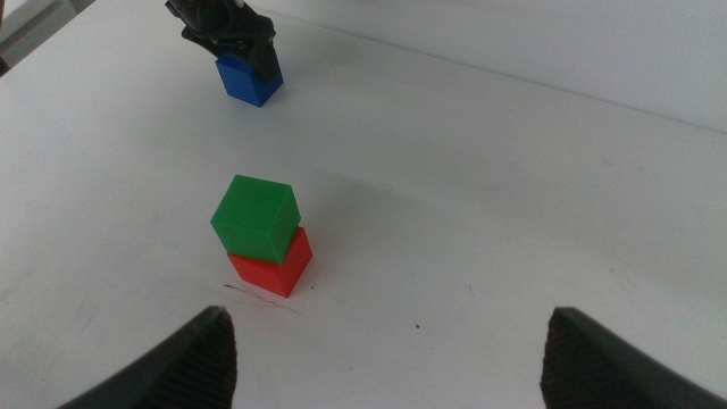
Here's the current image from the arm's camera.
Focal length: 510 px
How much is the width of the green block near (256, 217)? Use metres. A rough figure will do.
0.07 metres
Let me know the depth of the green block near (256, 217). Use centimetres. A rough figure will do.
41 centimetres
